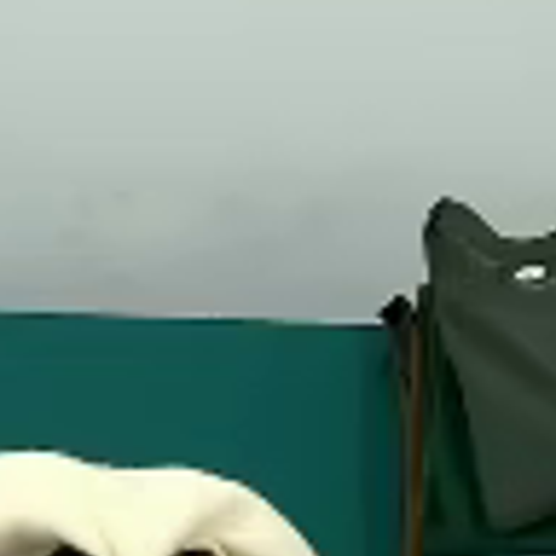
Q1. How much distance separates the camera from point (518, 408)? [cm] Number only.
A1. 90.4

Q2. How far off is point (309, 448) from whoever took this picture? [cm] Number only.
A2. 97.6

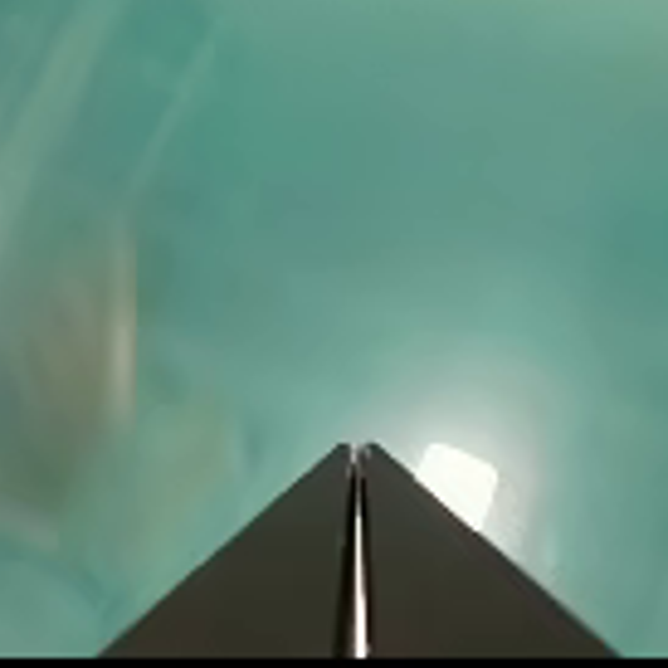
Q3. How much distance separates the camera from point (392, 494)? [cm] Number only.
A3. 14.6

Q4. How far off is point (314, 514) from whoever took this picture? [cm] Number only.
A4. 13.9

